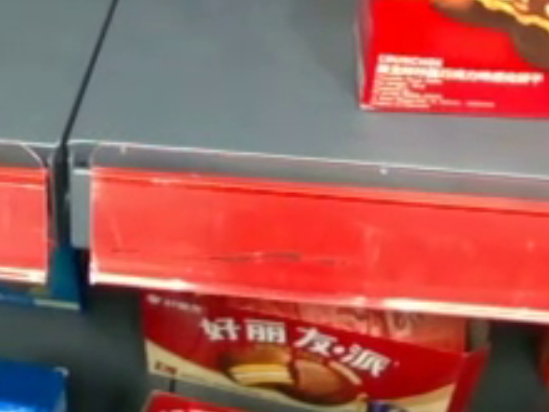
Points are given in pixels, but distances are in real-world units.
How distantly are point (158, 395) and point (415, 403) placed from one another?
7.90 inches

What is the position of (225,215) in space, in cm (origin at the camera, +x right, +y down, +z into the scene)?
(-1.6, 0.3, 27.3)

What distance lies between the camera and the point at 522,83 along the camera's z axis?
0.289 m

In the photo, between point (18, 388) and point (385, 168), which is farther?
point (18, 388)

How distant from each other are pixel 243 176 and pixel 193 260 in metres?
0.033

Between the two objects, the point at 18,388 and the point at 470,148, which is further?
the point at 18,388

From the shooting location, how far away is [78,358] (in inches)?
26.51

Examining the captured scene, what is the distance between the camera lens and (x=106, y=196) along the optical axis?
269mm

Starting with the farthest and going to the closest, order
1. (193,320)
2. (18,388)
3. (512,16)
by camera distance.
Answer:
(193,320) > (18,388) > (512,16)

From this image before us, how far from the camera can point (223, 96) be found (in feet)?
0.970

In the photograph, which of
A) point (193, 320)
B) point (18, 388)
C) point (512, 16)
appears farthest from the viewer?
point (193, 320)

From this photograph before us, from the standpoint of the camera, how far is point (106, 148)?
27.4cm

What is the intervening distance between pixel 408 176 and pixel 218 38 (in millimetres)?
96

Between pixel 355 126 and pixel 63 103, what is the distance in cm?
10.5

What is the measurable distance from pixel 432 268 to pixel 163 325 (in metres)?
0.381

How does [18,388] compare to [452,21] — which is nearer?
[452,21]

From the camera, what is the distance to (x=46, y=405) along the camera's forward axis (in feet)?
1.702

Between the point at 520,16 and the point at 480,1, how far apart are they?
0.049 ft

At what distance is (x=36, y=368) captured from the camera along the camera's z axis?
0.534 metres

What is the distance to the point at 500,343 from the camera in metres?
0.716

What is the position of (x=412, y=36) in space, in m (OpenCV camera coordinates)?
(0.046, -0.057, 0.272)

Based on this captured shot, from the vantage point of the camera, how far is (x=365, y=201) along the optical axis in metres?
0.272

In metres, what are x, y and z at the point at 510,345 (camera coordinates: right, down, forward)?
(0.195, 0.114, 0.713)
